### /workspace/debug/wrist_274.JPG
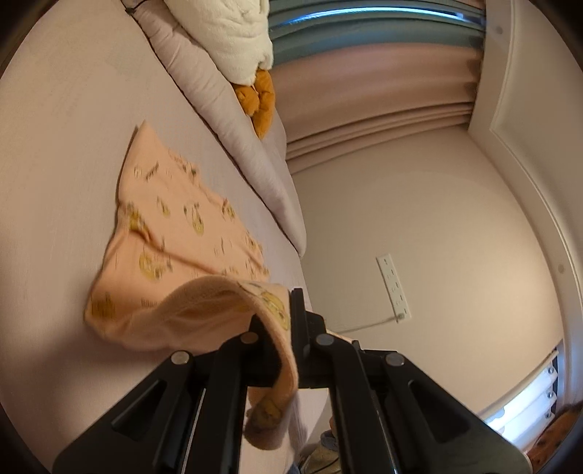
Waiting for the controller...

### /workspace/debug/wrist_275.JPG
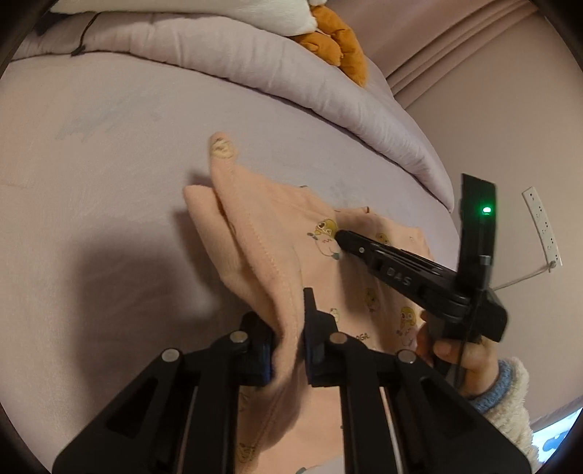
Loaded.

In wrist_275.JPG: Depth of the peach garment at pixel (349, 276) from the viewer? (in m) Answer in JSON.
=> {"answer_m": 0.2}
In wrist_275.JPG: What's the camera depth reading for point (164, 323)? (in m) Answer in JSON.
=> {"answer_m": 0.1}
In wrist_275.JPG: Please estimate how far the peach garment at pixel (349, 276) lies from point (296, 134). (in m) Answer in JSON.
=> {"answer_m": 0.2}
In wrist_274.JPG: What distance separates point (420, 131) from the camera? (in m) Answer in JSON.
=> {"answer_m": 1.5}
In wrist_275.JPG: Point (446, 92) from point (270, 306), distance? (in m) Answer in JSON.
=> {"answer_m": 1.5}
